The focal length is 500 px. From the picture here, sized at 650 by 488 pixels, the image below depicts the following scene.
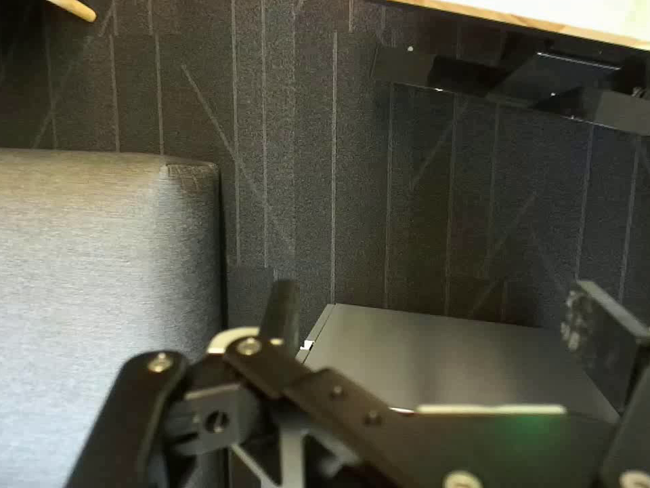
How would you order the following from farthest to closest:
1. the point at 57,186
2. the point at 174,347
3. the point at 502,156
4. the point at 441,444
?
the point at 502,156 > the point at 174,347 > the point at 57,186 > the point at 441,444

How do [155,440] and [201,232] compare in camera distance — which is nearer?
[155,440]

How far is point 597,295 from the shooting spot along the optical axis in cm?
14.2

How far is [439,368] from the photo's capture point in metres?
0.994

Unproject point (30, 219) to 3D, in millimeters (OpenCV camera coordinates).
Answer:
(-582, -49, 997)

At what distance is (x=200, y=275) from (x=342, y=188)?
1.374 ft

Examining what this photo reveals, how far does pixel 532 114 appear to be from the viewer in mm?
1172

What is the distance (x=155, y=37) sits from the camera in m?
1.287

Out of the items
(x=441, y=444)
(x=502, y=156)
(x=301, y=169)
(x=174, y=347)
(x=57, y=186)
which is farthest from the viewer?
(x=301, y=169)

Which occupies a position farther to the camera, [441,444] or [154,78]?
[154,78]

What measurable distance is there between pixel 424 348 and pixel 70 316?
73.9 cm

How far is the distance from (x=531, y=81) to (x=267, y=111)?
0.628 metres

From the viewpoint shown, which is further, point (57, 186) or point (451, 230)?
point (451, 230)

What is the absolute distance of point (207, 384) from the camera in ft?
0.364

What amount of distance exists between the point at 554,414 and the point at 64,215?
3.449 ft

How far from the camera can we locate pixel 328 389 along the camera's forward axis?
0.302 feet

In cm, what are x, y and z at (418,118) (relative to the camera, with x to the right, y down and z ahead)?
(22.8, -30.6, 121.3)

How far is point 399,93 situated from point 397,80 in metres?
0.035

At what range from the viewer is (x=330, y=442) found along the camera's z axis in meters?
0.084

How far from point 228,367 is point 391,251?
3.875 feet

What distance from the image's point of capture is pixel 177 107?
1.309 meters

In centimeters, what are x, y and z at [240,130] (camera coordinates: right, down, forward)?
(-21.9, -29.4, 129.2)

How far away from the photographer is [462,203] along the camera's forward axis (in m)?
1.228
